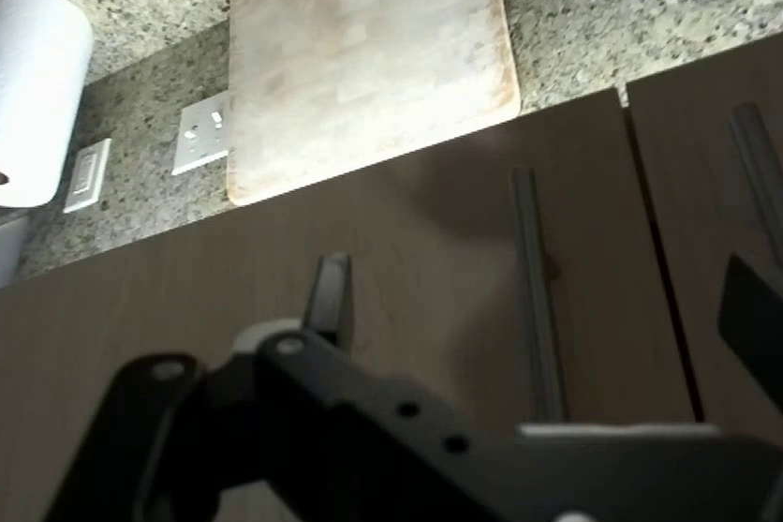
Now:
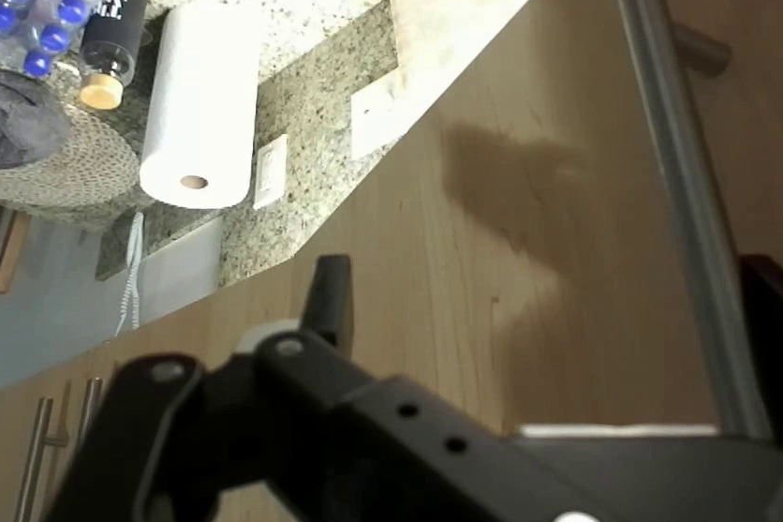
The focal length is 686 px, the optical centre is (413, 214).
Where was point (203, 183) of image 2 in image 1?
[3, 179]
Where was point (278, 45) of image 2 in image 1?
[114, 45]
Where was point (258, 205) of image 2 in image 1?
[68, 209]
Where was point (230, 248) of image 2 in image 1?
[32, 251]
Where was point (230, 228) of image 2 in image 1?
[35, 229]
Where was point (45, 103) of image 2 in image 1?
out of view
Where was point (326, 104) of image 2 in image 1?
[156, 114]
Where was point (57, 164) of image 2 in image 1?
out of view
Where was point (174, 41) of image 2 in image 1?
out of view
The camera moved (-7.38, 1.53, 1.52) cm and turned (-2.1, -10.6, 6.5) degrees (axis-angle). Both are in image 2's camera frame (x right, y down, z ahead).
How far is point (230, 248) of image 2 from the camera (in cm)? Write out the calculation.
Match in image 1: (32, 251)
Lens distortion: small
Without the rotation = (32, 251) rotated by (2.1, 10.6, -6.5) degrees = (189, 257)
Parallax in x = 189 - 230 = -41 px
Pixels from centre = 189 - 413 = -224 px
Depth = (focal length · move right - pixels from centre · move ahead) / parallax = (686 · (-7.38) - (-224) · 1.52) / (-41) = (-5062.68 - (-340.48)) / (-41) = -4722.2 / (-41) = 115.2 cm
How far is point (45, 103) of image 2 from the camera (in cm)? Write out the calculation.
Match in image 1: out of view, so can't triangulate
Depth ≈ 103.5 cm
